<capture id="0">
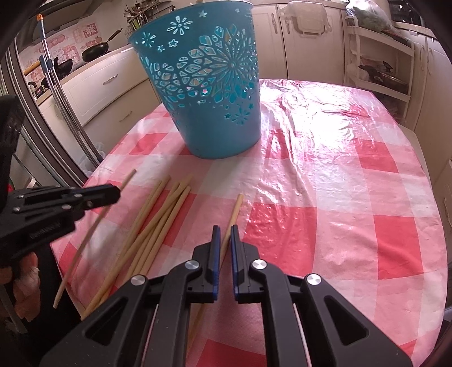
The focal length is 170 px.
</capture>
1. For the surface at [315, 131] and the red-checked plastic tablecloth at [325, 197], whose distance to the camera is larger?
the surface at [315, 131]
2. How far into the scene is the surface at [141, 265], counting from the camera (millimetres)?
124 mm
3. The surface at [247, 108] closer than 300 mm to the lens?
yes
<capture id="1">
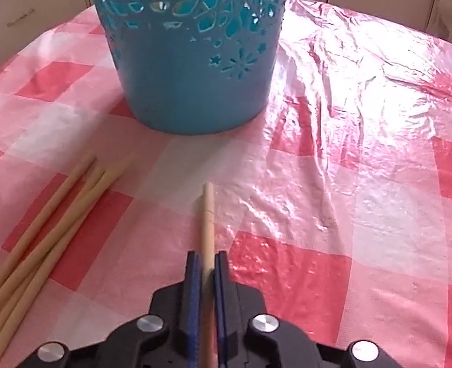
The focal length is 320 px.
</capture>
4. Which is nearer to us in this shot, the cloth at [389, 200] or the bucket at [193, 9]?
the bucket
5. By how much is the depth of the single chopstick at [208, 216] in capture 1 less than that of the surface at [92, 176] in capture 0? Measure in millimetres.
97 mm
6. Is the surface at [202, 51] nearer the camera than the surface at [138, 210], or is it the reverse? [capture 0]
the surface at [202, 51]
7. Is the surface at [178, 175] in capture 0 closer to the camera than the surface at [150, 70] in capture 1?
no
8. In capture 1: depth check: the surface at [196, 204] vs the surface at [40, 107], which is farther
the surface at [40, 107]
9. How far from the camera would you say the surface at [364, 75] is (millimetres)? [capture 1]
234 mm
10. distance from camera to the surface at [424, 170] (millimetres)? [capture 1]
168 mm
